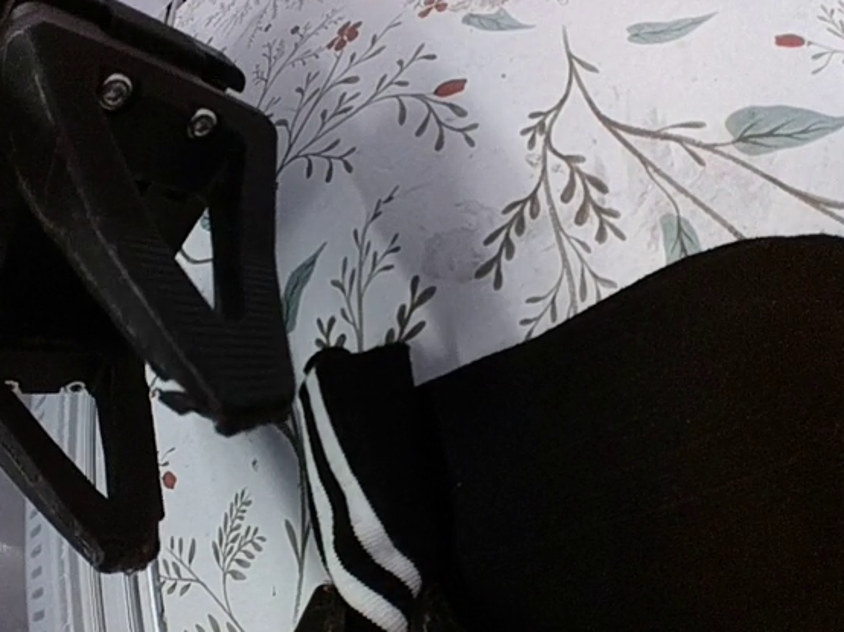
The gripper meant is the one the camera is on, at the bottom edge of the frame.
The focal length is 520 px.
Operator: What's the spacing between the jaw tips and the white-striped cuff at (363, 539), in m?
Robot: Something like 0.018 metres.
